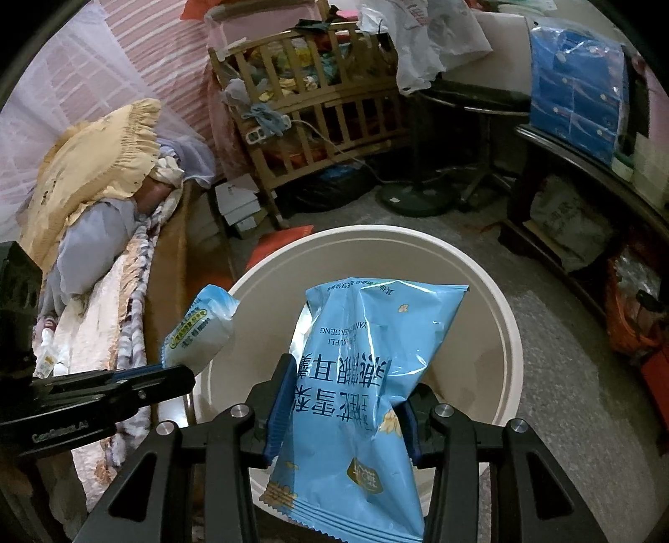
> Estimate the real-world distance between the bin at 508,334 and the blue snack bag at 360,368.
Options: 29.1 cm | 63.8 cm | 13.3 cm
13.3 cm
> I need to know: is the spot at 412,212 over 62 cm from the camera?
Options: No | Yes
Yes
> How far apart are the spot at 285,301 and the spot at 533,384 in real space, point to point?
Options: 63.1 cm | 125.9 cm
63.1 cm
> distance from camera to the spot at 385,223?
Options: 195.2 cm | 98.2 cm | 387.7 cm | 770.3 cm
98.2 cm
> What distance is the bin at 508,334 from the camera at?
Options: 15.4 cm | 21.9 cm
15.4 cm
